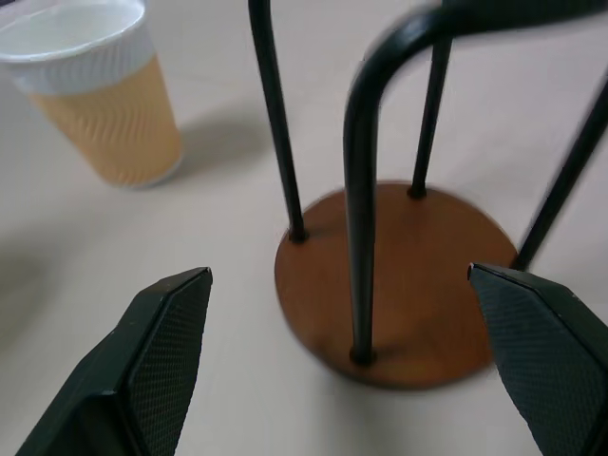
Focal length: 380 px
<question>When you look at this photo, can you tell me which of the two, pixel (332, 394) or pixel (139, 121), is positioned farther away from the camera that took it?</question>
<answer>pixel (139, 121)</answer>
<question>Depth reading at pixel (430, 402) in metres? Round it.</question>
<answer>0.13 m</answer>
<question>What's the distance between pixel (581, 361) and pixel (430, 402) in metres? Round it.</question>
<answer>0.08 m</answer>
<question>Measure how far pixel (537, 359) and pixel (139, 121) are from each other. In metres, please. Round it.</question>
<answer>0.22 m</answer>
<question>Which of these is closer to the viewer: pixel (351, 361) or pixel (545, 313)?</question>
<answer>pixel (545, 313)</answer>
